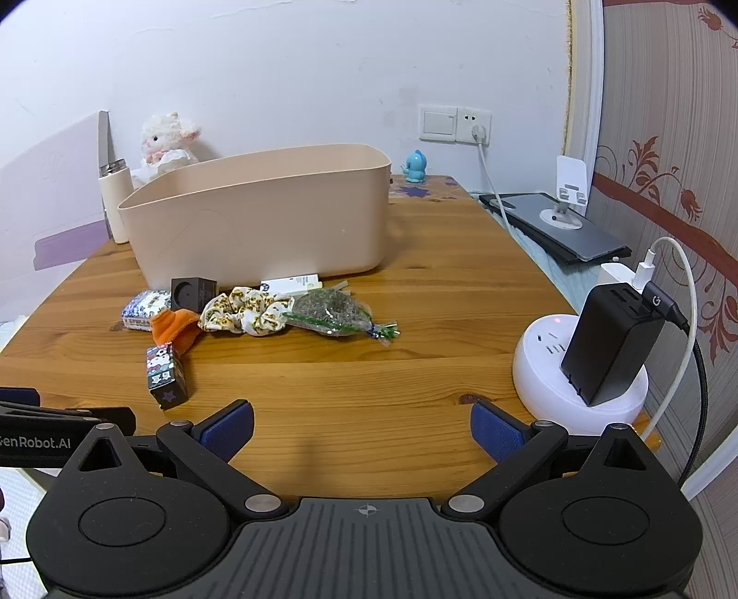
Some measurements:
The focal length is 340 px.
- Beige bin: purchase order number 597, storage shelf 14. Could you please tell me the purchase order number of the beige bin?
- Number 597
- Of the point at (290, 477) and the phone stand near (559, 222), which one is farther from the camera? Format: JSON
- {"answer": "phone stand near (559, 222)"}
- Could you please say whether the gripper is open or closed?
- The gripper is open.
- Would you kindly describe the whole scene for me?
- A gripper is held over a wooden table with a large beige bin and a group of small items in front of it, including small boxes, an orange cloth-like item and a patterned scrunchie. A round white power strip with a black charger plugged in sits on the right, and a plush toy, a bottle and a blue figurine are towards the back. Behind the table are a white wall with a switch and socket, and a patterned surface with a floral design on the right.
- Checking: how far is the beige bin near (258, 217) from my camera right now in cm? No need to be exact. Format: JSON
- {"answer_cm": 29}
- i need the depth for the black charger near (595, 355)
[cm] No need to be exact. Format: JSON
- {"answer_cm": 16}
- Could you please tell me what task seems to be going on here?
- The robot seems to be getting ready to pick up small items on the table, perhaps to tidy them into the bin.
